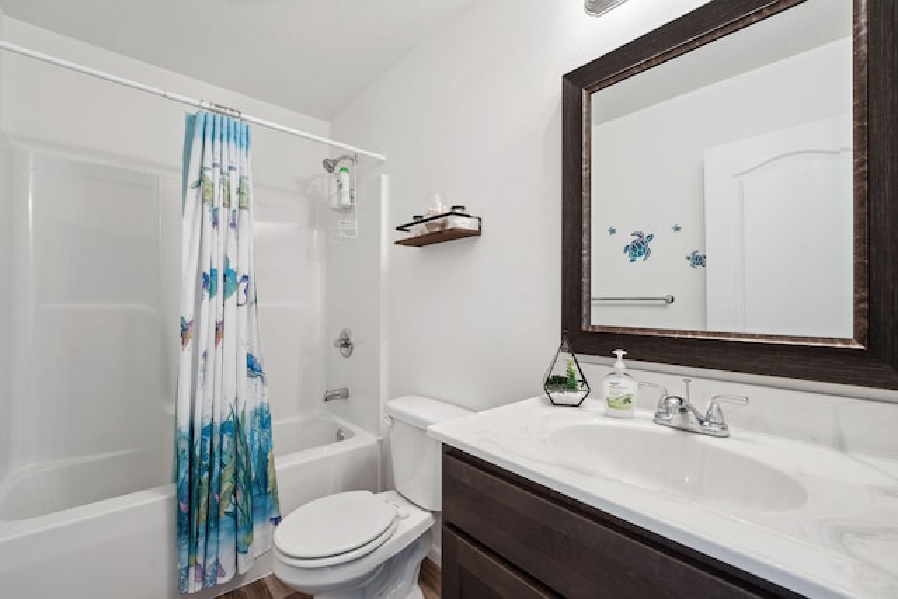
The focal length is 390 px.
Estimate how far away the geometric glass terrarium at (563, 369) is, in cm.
112.0
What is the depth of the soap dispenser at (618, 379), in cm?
99.3
